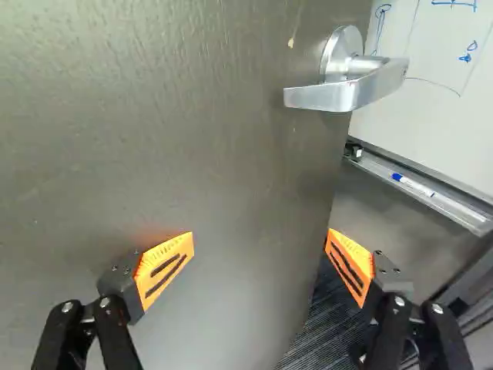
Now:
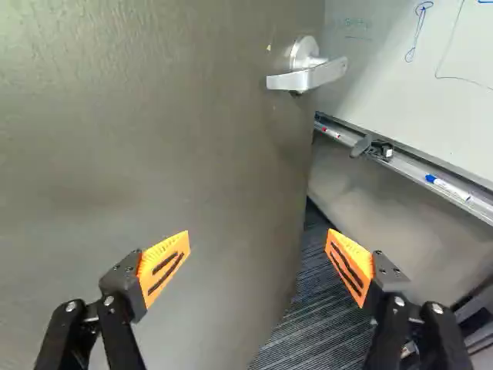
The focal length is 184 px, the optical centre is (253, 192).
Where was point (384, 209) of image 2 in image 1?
[361, 207]
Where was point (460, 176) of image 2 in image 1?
[424, 174]
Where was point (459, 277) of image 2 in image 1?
[433, 269]
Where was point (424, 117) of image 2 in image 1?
[388, 118]
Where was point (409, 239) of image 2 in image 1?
[385, 235]
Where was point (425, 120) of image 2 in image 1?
[389, 121]
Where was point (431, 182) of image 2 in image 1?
[398, 180]
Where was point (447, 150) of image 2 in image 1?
[411, 149]
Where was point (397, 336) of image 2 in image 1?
on the gripper
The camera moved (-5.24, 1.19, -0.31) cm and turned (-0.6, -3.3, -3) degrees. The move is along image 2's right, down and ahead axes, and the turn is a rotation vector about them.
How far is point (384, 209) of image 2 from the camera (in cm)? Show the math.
Same point in image 1: (361, 207)
Lens distortion: small
Without the rotation = (361, 207) rotated by (0.6, 3.3, 3) degrees = (375, 212)
Disparity in x = 375 - 384 = -9 px, too small to triangulate
Depth ≈ 90.2 cm
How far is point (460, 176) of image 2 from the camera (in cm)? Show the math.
Same point in image 1: (424, 174)
Lens distortion: too large to triangulate
Depth ≈ 51.0 cm
